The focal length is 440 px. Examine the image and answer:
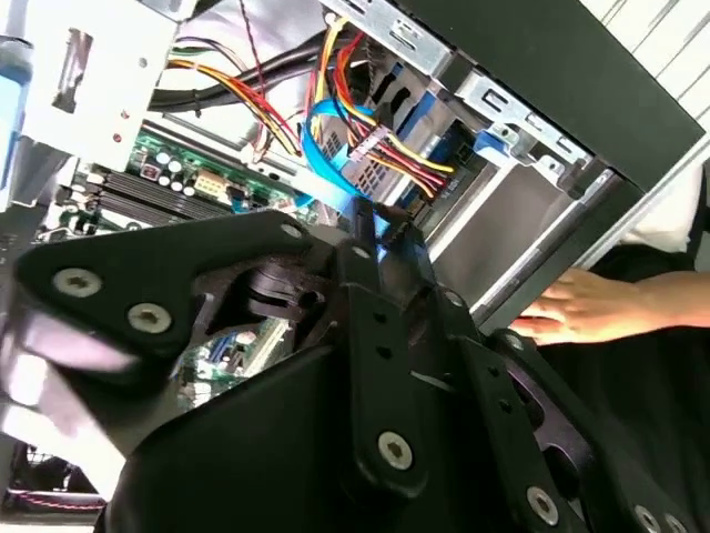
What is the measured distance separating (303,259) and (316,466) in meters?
0.058

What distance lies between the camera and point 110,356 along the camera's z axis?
2.53 inches

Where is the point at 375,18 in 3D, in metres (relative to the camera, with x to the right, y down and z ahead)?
(0.007, -0.084, 0.149)

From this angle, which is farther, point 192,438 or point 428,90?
point 428,90

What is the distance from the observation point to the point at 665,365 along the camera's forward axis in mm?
626

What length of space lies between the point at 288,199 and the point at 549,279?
207 mm

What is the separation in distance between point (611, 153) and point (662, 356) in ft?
1.894

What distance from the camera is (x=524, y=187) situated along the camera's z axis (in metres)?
0.277

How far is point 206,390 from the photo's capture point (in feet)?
1.549

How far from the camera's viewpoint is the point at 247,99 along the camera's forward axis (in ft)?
0.807

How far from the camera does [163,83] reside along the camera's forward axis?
296 mm

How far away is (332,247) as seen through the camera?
0.392 ft

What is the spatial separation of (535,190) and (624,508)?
217 millimetres

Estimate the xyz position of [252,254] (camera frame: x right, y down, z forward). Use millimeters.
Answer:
(-22, -2, 97)

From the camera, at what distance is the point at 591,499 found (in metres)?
0.086

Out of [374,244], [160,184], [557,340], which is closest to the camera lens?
[374,244]

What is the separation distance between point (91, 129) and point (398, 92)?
16.6cm

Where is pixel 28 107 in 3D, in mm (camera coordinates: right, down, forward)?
(-111, -54, 148)

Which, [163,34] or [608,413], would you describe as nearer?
[163,34]

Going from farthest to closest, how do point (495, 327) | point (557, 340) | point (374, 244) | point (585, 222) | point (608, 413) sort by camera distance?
point (608, 413) → point (557, 340) → point (495, 327) → point (585, 222) → point (374, 244)

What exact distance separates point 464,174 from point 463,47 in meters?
0.061

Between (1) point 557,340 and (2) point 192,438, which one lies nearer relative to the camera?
(2) point 192,438

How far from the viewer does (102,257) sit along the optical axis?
0.246 ft
